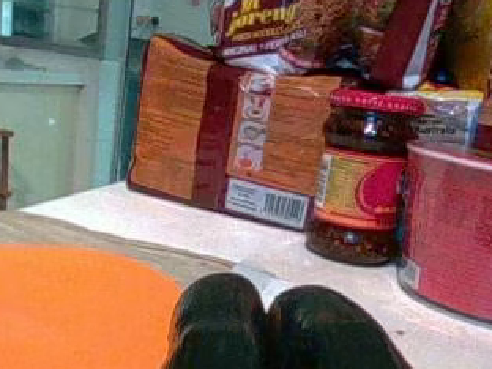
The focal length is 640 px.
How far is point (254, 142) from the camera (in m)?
0.472
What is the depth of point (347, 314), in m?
0.084
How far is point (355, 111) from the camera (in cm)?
39.7
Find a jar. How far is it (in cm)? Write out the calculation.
Pixel: (371, 126)
Edge pixels: (349, 262), (379, 93)
Span in pixels = sqrt((379 - 349)^2 + (262 - 93)^2) = 172 px
True span ≈ 10.8 cm
Distance = focal length * true span / span in pixels = 640 * 10.8 / 172 = 40.2 cm
